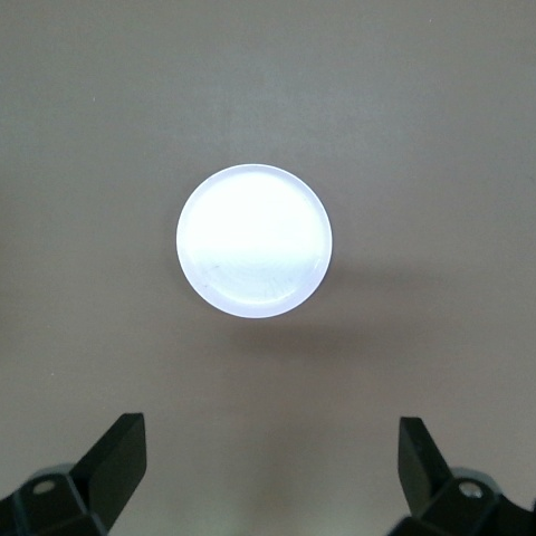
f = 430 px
- TCP centering move for the round white plate at x=255, y=240: left: 4.5 cm; up: 5.3 cm
- the round white plate at x=255, y=240 distance from viewpoint: 52.6 cm
